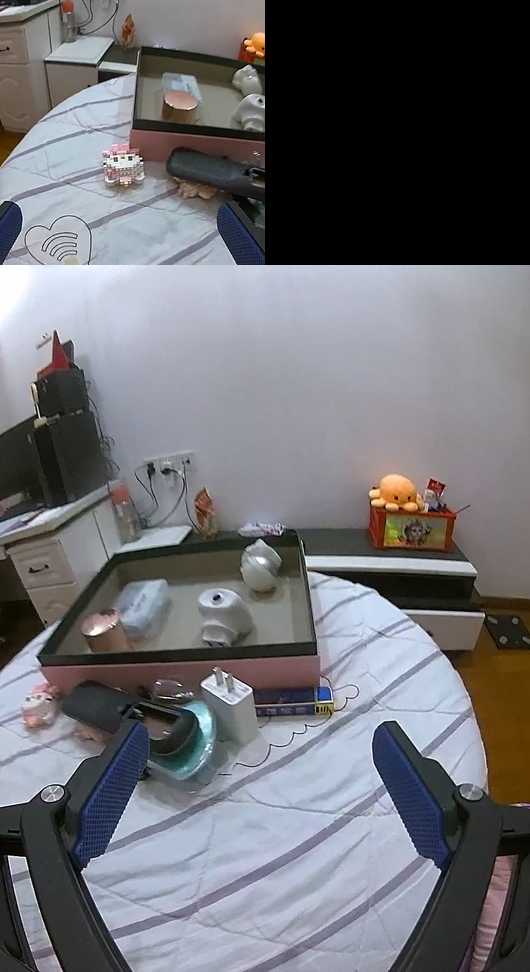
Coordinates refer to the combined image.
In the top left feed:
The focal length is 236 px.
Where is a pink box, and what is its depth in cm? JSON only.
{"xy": [222, 145], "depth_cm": 25.7}
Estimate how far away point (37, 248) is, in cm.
19.2
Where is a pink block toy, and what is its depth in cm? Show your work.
Position in the image: (123, 166)
Edges: (103, 167), (143, 164)
Size in pixels = √((143 - 103)² + (167 - 164)²) = 40 px
Actual size ≈ 4.3 cm
Depth = focal length · actual size / size in pixels = 236 · 4.3 / 40 = 25.4 cm
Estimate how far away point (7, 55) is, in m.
1.02
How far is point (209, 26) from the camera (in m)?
1.23
